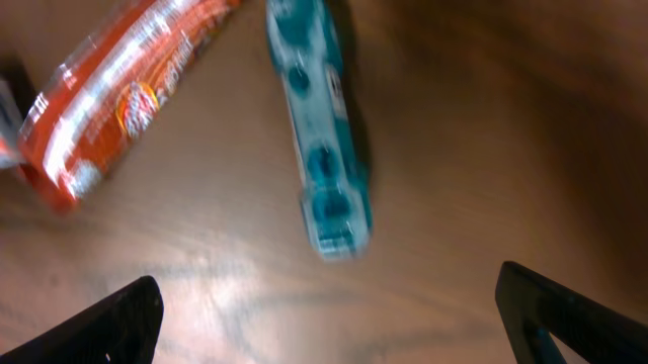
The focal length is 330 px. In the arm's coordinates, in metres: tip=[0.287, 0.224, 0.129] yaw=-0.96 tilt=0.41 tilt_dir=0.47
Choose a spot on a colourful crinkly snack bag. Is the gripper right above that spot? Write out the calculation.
Colourful crinkly snack bag: at (113, 84)
Going straight down, the gripper lands at: (311, 237)
Error right in the image ≈ -0.119 m
Error up in the image ≈ 0.091 m
Image right, in the arm's axes = (cos(yaw), sin(yaw)) = (cos(-0.96), sin(-0.96)) = (0.574, -0.819)
Image up, in the arm's axes = (-sin(yaw), cos(yaw)) = (0.819, 0.574)
Move = error right × image right + error up × image up = -0.119 × (0.574, -0.819) + 0.091 × (0.819, 0.574) = (0.006, 0.150) m
Goal = tip + move = (0.287, 0.224) + (0.006, 0.150) = (0.293, 0.374) m
Length of the move = √(0.006² + 0.150²) = 0.150 m
Lined up (within 0.02 m)? 0.150 ≥ 0.02, so no
